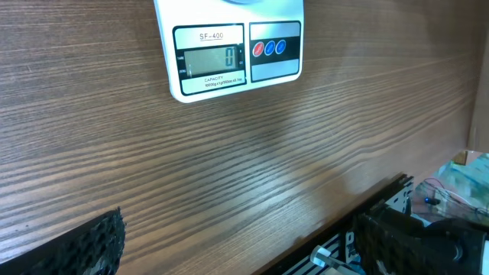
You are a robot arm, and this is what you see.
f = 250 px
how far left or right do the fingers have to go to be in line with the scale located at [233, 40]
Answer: Left 1.0cm.
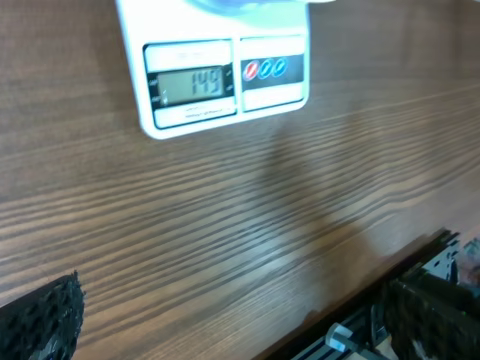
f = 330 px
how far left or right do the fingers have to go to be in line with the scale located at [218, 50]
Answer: Left 1.5cm.
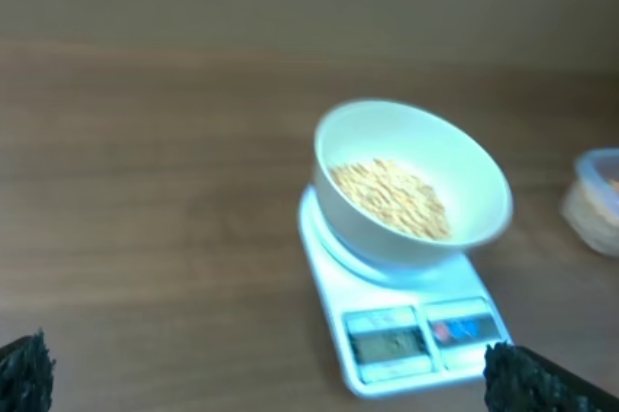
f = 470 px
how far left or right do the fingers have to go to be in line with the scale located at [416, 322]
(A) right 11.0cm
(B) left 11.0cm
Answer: A
